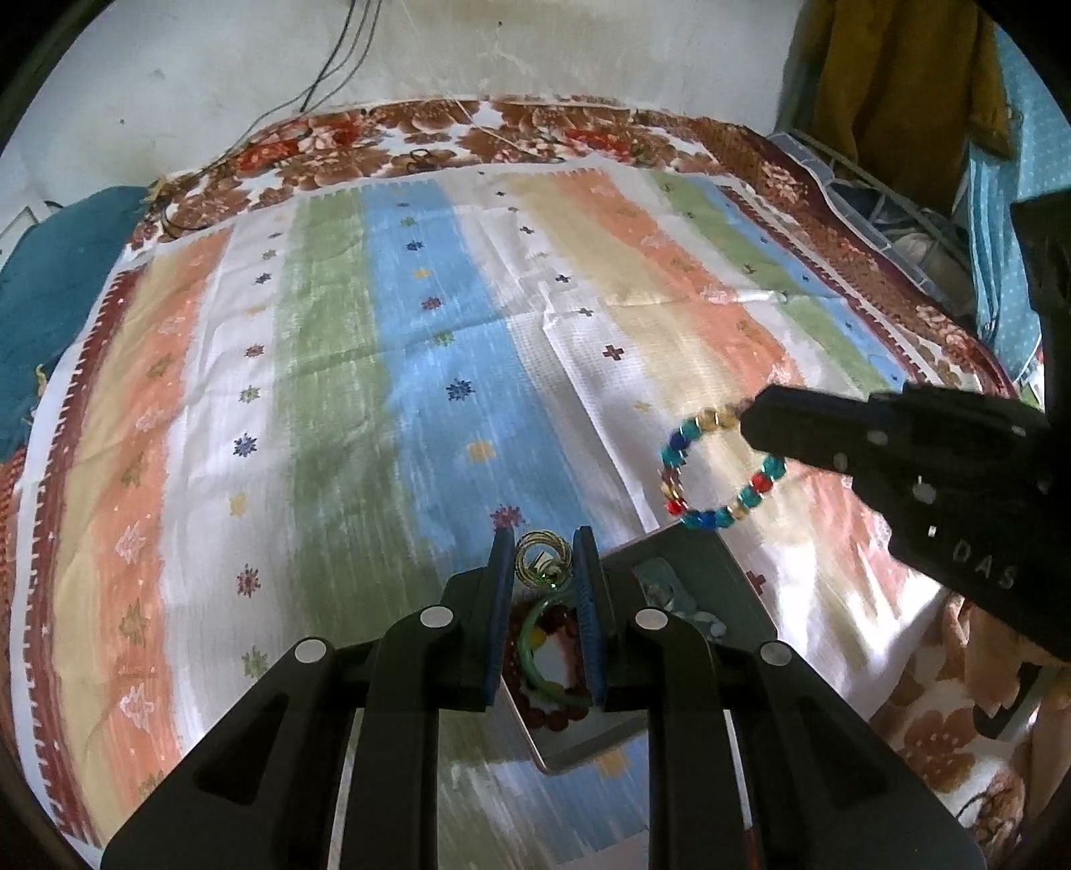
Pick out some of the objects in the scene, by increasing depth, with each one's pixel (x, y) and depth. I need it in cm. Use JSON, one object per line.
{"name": "green bangle", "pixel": [549, 691], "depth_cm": 19.5}
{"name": "gray plastic tray", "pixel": [708, 574], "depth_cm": 22.6}
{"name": "brown beaded bracelet", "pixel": [557, 618], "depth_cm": 23.9}

